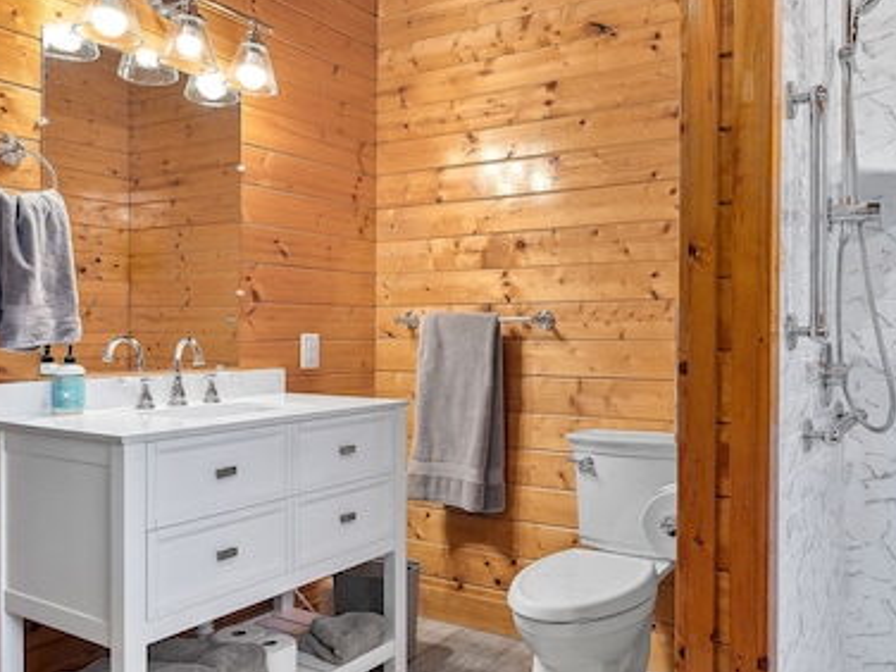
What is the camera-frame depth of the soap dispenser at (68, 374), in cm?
193.4
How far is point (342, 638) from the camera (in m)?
2.256
